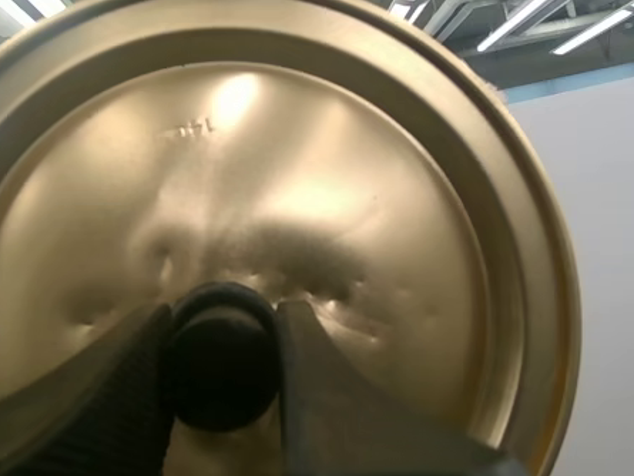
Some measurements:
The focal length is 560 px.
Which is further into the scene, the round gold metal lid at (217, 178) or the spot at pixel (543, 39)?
the spot at pixel (543, 39)

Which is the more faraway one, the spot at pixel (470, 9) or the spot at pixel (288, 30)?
the spot at pixel (470, 9)

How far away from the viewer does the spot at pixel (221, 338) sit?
0.114m

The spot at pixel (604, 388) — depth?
0.563m

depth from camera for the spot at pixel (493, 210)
0.150m

